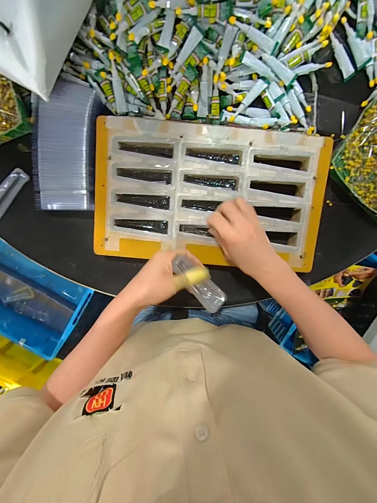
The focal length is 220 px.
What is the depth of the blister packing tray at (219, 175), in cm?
38.8
